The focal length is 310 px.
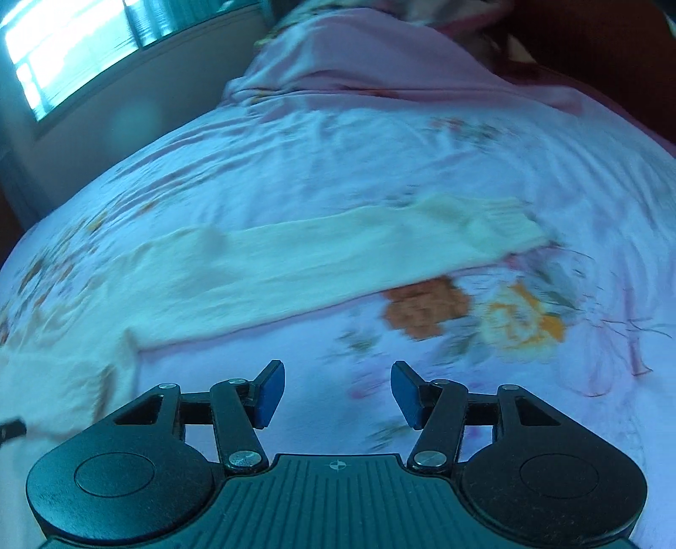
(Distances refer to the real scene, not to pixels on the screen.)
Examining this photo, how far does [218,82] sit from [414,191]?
5.544 feet

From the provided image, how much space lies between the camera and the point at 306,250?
277 mm

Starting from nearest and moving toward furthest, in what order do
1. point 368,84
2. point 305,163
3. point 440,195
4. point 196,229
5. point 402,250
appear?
point 402,250
point 440,195
point 196,229
point 305,163
point 368,84

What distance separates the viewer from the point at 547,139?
0.337 meters

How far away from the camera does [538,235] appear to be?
0.233 m

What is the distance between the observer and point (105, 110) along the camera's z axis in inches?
47.56

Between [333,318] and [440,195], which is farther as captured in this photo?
[440,195]

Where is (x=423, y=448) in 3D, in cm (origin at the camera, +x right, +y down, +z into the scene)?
(1.9, 3.4, 6.1)

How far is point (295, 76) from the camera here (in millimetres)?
555

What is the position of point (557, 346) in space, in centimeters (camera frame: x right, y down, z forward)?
(14.2, 3.6, 16.5)

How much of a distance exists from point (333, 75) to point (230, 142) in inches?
9.59

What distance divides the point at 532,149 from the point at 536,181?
87 mm

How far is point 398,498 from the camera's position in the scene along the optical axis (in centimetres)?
4.6

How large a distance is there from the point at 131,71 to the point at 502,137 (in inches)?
74.13

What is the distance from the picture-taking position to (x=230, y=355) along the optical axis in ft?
0.715

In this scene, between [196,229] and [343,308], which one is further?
[196,229]

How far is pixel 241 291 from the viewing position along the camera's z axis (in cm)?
26.0

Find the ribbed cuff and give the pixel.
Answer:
(503,224)
